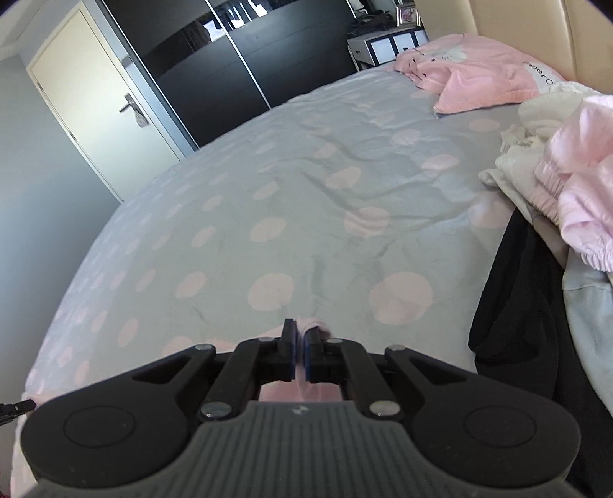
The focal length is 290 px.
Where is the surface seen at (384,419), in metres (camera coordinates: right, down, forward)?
(0.017, 0.035, 0.053)

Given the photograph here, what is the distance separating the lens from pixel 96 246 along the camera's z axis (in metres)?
1.097

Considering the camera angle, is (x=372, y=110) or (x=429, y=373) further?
(x=372, y=110)

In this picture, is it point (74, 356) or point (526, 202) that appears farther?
point (74, 356)

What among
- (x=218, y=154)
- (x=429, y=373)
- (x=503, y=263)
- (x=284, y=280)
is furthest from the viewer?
(x=218, y=154)

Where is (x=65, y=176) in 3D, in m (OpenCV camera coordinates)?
(-1.985, -0.681, 1.708)

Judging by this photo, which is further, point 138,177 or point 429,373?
point 138,177

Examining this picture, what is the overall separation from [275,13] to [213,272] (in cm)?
199.8

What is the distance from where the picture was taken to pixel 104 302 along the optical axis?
634mm

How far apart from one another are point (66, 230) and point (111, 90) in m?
1.174

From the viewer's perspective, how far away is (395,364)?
78 mm

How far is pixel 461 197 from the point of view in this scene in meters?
0.357

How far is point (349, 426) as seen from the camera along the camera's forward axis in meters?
0.050

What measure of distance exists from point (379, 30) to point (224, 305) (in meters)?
1.746

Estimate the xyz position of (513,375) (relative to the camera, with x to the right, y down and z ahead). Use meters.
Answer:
(0.163, 0.091, 0.165)

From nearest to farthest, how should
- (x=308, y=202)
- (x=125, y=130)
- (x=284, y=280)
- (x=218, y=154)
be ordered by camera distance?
(x=284, y=280)
(x=308, y=202)
(x=218, y=154)
(x=125, y=130)

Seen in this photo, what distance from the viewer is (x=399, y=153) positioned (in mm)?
500

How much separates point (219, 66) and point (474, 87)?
6.206 feet

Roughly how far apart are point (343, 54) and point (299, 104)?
1.104 meters

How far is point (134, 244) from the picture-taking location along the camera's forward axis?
0.794 meters

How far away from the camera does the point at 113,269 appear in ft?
2.472

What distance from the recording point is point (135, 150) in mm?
2031

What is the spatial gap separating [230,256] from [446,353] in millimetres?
384
